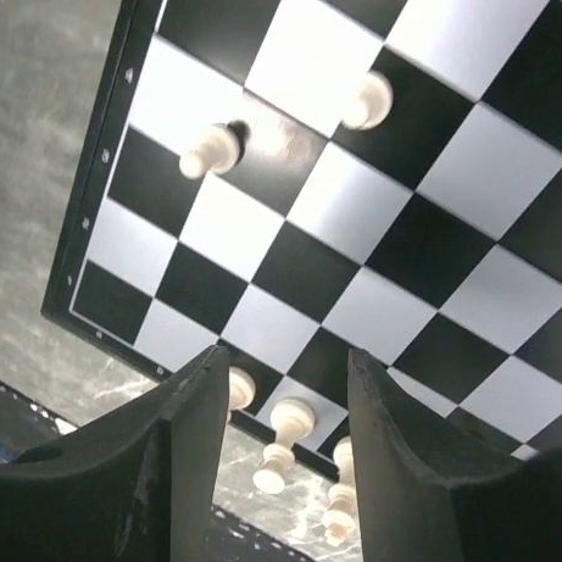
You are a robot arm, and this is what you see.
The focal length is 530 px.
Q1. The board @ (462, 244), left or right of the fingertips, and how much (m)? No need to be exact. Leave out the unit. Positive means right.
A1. +0.06

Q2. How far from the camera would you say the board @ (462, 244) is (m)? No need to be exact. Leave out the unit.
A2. 0.17

